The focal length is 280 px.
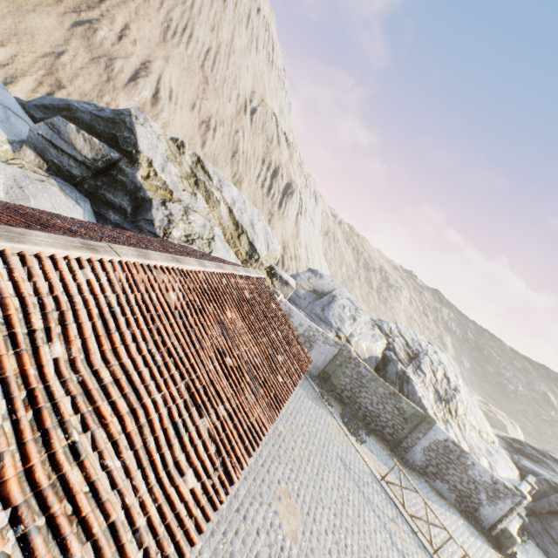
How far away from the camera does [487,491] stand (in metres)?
16.1

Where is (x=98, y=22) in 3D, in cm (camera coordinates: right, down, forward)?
(-1837, -2607, 2833)

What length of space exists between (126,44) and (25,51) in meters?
10.9

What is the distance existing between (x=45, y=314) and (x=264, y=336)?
20.0 ft

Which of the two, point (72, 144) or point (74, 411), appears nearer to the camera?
point (74, 411)

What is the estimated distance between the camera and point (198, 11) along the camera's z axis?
135 feet

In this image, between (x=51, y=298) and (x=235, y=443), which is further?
(x=235, y=443)

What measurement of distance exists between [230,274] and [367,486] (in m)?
11.4

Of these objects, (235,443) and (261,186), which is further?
(261,186)

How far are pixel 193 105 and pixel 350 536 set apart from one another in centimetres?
4364

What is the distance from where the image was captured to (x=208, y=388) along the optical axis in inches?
203

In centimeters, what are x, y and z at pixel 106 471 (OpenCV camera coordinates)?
(-185, 206, 299)

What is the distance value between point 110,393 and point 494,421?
98.5m

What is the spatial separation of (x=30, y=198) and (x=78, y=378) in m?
10.5

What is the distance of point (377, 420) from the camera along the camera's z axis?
1789 centimetres

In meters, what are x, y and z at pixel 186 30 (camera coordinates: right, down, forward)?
(-12.70, -33.92, 38.16)

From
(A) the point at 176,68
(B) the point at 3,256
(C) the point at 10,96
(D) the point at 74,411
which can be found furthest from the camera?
(A) the point at 176,68

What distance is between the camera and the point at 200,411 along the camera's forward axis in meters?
4.63

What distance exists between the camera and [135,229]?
1295 cm

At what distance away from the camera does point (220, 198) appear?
17422 millimetres

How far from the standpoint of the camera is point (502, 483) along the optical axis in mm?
15938

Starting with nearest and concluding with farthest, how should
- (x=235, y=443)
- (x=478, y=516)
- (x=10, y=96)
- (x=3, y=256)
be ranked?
(x=3, y=256) → (x=235, y=443) → (x=10, y=96) → (x=478, y=516)

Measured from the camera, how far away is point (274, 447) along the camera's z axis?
1059 cm
